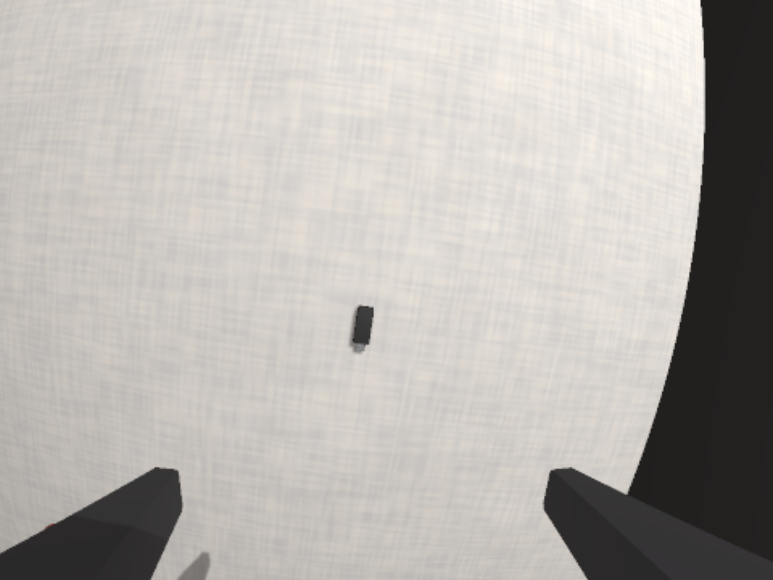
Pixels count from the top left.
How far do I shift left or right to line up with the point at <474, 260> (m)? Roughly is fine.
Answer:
right: 0.11 m
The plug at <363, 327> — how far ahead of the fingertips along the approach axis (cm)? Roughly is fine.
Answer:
approx. 29 cm
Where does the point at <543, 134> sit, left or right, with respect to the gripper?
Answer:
right
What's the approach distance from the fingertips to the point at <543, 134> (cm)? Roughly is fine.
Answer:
approx. 29 cm
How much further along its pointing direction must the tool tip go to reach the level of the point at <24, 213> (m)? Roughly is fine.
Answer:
approx. 0.30 m
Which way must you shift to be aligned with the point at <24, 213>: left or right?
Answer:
left
